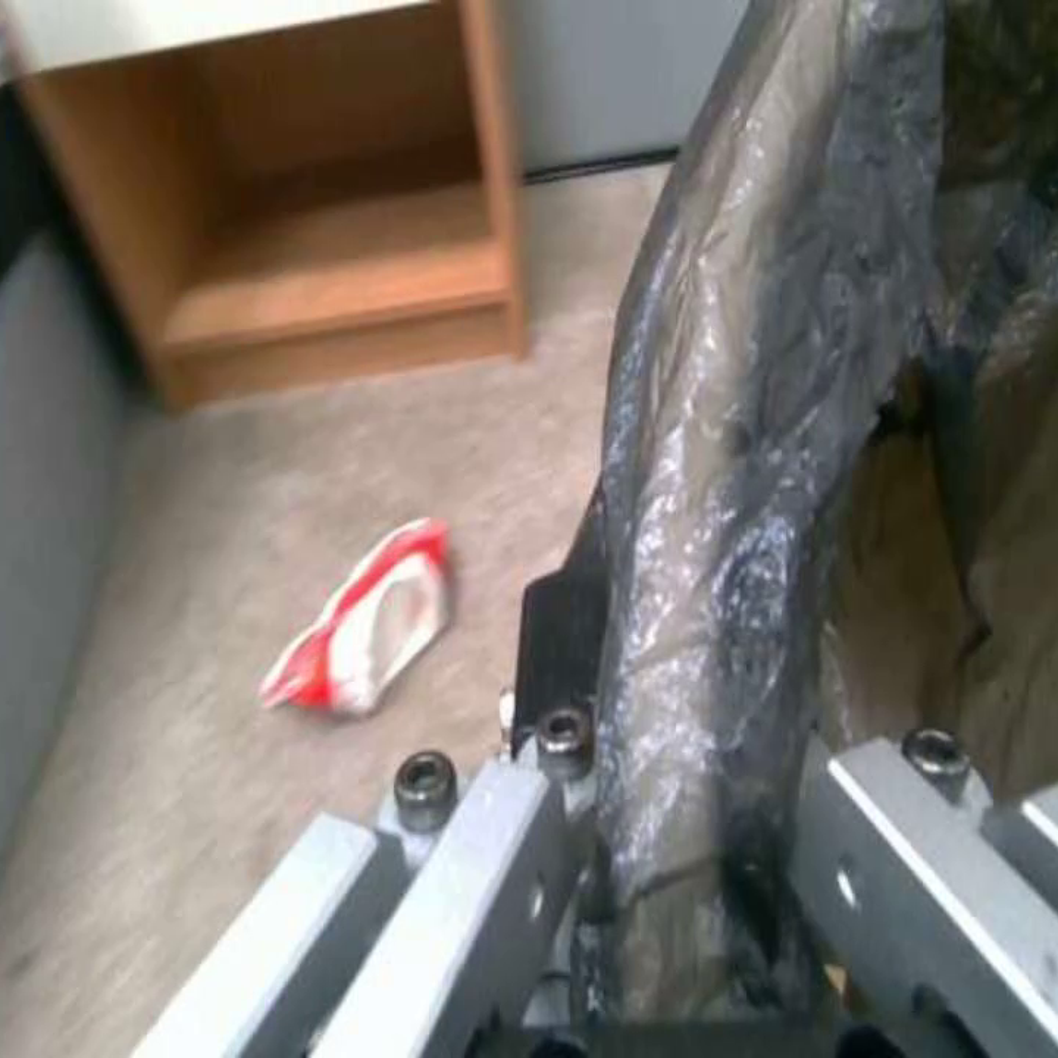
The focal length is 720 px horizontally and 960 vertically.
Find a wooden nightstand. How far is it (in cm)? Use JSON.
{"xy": [304, 221], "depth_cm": 89.7}
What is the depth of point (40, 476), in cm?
61.2
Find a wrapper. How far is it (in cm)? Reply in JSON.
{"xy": [366, 626], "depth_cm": 54.8}
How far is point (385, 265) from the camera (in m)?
0.821
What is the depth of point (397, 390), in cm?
79.6
